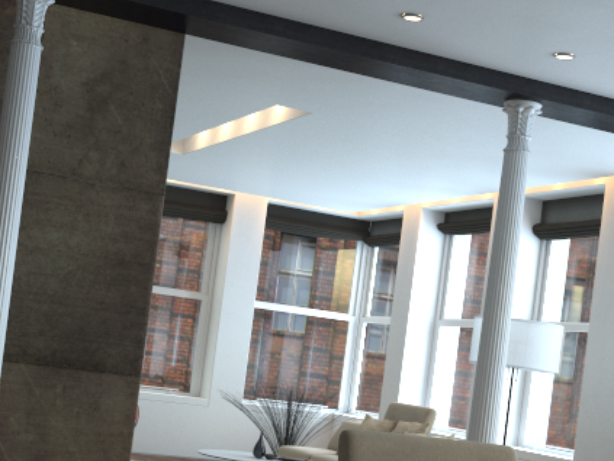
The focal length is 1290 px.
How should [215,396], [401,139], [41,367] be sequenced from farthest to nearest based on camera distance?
[215,396] > [401,139] > [41,367]

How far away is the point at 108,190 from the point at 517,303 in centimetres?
592

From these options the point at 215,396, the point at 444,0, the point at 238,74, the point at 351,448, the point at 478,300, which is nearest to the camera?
the point at 351,448

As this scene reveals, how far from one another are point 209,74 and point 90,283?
7.13ft

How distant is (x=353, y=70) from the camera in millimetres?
7494

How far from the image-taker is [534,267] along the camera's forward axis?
12.1 metres

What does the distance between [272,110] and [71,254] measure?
11.8 ft

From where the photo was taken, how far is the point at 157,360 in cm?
1440

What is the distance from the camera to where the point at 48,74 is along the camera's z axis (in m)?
6.88

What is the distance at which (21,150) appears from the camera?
21.4 feet

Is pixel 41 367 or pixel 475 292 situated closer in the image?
pixel 41 367

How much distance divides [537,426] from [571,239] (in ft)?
5.70

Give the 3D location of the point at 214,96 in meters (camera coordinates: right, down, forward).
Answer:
(-0.66, -0.95, 9.26)

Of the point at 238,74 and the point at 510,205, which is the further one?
the point at 238,74

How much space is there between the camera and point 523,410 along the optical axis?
11916mm

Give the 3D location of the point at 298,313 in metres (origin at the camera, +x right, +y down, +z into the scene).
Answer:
(-0.10, 0.98, 15.10)

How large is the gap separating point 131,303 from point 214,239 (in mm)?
7779

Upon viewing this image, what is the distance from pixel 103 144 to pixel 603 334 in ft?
16.8

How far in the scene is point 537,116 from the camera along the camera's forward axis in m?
8.57

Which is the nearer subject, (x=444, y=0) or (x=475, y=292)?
(x=444, y=0)

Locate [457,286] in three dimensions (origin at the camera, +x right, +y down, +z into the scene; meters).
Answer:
(1.58, 0.59, 13.49)

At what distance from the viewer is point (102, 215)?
6956mm

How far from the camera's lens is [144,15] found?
6872 millimetres
